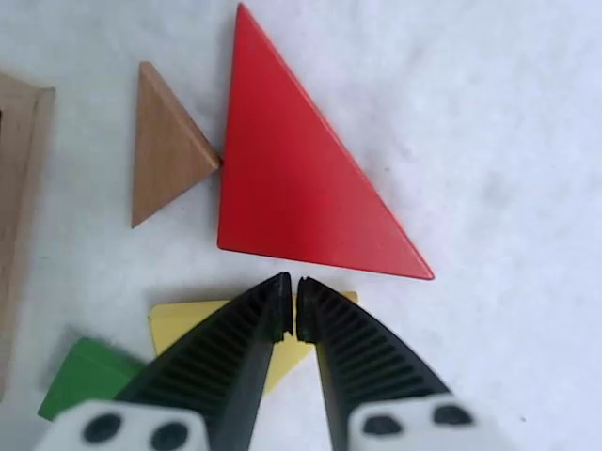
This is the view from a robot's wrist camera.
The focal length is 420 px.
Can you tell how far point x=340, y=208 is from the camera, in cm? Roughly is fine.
12
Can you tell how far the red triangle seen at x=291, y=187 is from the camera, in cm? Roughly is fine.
12
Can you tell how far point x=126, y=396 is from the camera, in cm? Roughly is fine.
8
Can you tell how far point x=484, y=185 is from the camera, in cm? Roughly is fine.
12
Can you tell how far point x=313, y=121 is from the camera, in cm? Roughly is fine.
11
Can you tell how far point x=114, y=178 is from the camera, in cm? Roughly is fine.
13
